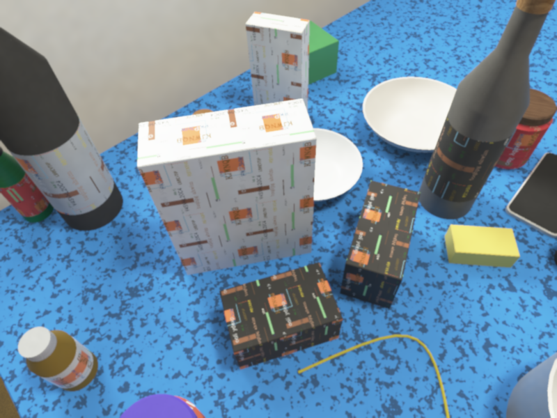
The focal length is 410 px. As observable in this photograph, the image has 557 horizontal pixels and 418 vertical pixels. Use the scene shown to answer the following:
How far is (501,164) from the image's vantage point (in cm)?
61.7

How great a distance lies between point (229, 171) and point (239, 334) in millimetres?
170

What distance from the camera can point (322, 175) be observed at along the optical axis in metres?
0.629

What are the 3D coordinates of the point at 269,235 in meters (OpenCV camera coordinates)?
(-0.011, 0.033, 0.500)

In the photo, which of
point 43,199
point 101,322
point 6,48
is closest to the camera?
point 6,48

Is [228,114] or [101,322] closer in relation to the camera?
[228,114]

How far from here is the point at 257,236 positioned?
0.497 metres

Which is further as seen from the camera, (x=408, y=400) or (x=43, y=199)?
(x=43, y=199)

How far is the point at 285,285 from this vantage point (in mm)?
456

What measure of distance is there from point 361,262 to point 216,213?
0.170 metres

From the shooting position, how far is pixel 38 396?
0.455m

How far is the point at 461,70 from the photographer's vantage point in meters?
0.783

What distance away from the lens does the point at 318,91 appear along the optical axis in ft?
2.498

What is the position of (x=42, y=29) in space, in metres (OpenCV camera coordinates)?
(-0.378, -0.288, 0.651)

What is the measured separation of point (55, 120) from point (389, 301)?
0.436 m

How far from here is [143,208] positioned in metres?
0.610

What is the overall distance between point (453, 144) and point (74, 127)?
0.452m

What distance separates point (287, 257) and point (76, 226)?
0.999 ft

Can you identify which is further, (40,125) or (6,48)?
(40,125)

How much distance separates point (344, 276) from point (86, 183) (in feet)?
1.148

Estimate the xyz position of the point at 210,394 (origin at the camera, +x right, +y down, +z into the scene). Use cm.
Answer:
(-7.5, 20.5, 44.9)

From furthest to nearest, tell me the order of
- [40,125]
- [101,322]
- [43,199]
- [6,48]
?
[43,199]
[101,322]
[40,125]
[6,48]

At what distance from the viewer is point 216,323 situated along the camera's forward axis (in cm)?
49.7
